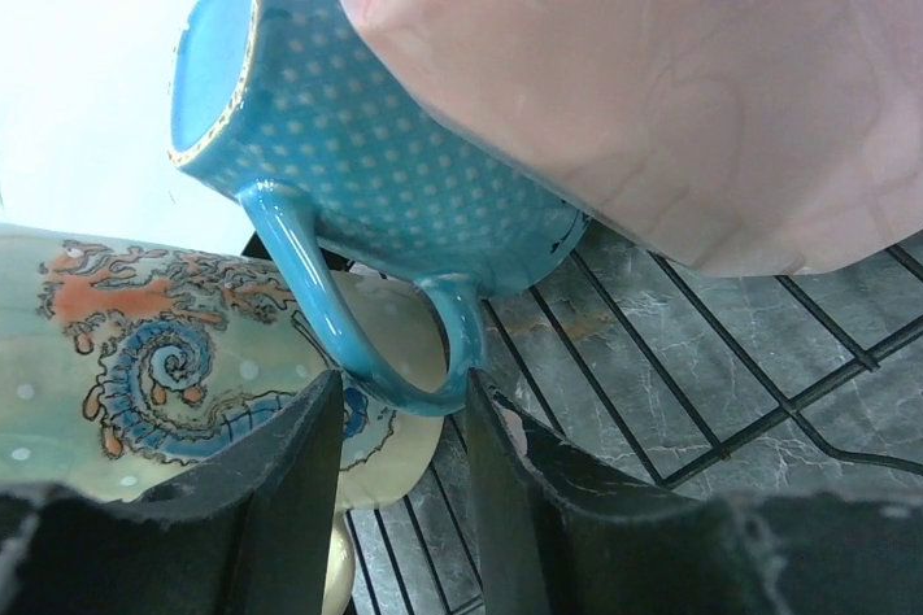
Input: Compute the distance from the fingertips to the light blue cup located at (300,132). No need to be exact. Write numbers in words.
Output: seven centimetres
Input: Is the dish rack located at (763,382) positioned less than 4.5 centimetres from the arm's fingertips? Write 1 for yes and 0 for no.
Output: 0
